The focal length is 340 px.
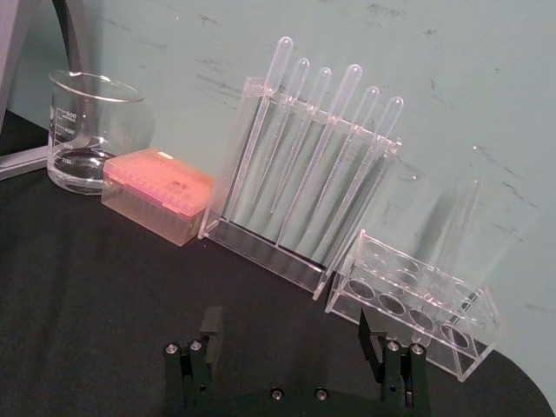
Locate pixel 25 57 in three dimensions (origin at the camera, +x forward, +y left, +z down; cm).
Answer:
(46.7, 34.5, -20.8)

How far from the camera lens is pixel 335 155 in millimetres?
382

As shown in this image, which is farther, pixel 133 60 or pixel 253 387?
pixel 133 60

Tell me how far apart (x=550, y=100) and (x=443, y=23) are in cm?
11.9

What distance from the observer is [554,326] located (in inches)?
14.86

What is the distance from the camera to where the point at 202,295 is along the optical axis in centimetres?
32.1

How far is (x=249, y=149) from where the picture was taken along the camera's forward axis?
41.2cm

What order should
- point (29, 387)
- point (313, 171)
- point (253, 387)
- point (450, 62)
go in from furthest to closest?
point (313, 171)
point (450, 62)
point (253, 387)
point (29, 387)

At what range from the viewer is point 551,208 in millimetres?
338

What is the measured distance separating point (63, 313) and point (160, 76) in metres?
0.29

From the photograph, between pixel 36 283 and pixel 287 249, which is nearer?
pixel 36 283

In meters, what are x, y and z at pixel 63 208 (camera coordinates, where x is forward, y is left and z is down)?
(0.356, 0.223, 0.000)

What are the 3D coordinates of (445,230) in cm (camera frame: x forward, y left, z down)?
(38.0, -18.9, 2.4)

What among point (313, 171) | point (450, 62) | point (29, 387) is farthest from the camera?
point (313, 171)

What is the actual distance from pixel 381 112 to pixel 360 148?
4.2 cm

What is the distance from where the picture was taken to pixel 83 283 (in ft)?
0.93

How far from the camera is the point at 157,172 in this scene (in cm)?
39.1

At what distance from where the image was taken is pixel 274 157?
40.6cm

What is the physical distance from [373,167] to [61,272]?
0.32 m

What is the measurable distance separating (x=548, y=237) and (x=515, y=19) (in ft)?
0.70

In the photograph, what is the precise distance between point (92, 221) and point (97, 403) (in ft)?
0.65

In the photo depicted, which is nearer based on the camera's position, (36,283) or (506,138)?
(36,283)

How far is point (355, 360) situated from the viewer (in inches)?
12.46
